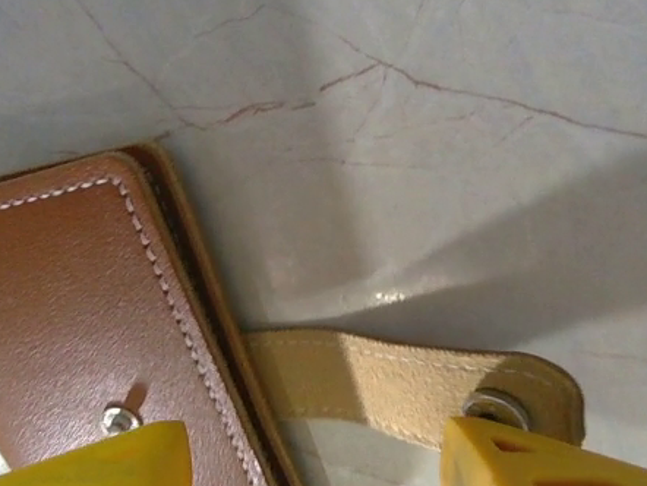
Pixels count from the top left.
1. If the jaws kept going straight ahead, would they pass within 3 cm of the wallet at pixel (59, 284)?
no
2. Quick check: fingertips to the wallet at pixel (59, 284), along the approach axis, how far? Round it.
2 cm
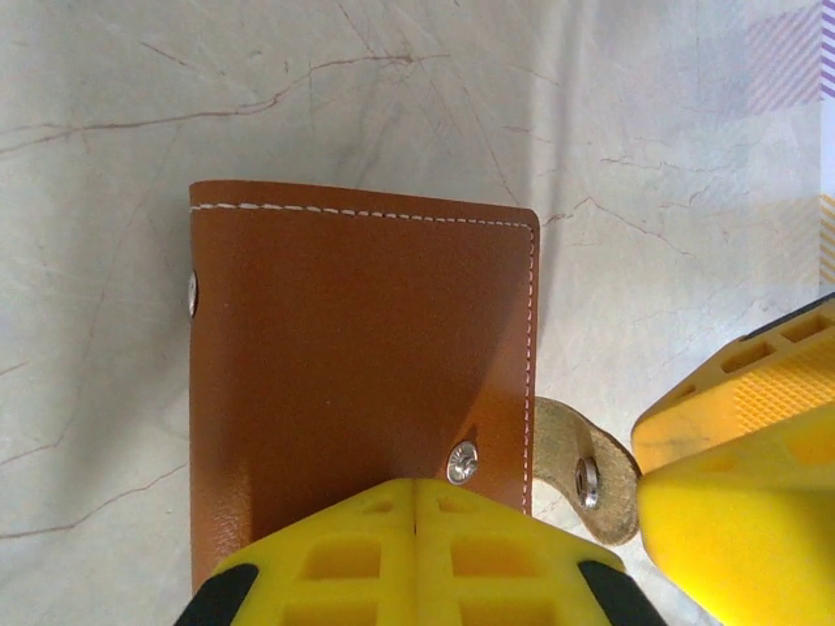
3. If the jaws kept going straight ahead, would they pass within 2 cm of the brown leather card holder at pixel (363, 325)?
no
